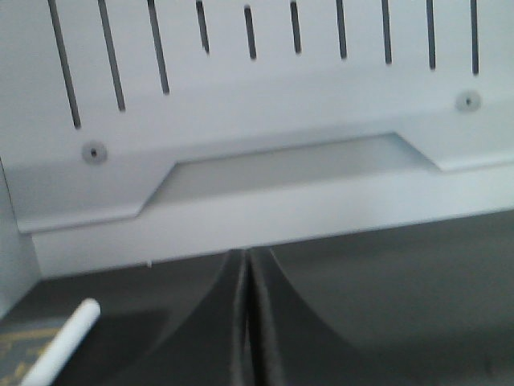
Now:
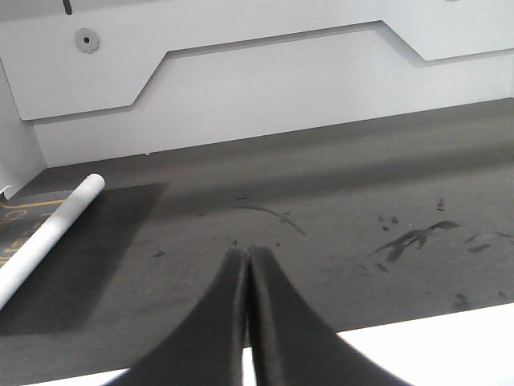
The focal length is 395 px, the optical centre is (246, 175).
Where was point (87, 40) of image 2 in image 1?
[94, 153]
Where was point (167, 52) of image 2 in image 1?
[175, 163]
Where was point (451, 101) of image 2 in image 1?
[471, 210]
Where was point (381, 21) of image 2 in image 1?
[394, 133]
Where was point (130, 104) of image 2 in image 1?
[135, 213]
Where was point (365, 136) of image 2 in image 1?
[383, 253]
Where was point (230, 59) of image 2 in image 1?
[240, 168]
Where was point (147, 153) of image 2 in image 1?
[149, 265]
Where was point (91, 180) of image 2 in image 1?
[86, 309]
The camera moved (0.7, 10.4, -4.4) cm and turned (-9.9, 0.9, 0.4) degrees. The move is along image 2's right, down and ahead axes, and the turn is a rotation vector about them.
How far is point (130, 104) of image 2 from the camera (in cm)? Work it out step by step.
Same point in image 1: (135, 213)
Lens distortion: small
Corrected for the turn = (135, 213) rotated by (9.9, -0.9, -0.4) degrees = (129, 145)
Shift in y = 145 - 104 = 41 px
Pixels from centre = 145 - 175 = -30 px
Depth = (focal length * move down - pixels from centre * move ahead) / shift = (395 * 10.4 - (-30) * (-4.4)) / 41 = (4108 - 132) / 41 = 3976 / 41 = 97.0 cm
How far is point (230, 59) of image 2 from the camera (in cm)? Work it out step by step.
Same point in image 1: (240, 168)
Lens distortion: small
Corrected for the turn = (240, 168) rotated by (9.9, -0.9, -0.4) degrees = (233, 99)
Shift in y = 99 - 59 = 40 px
Pixels from centre = 99 - 175 = -76 px
Depth = (focal length * move down - pixels from centre * move ahead) / shift = (395 * 10.4 - (-76) * (-4.4)) / 40 = (4108 - 334.4) / 40 = 3773.6 / 40 = 94.3 cm
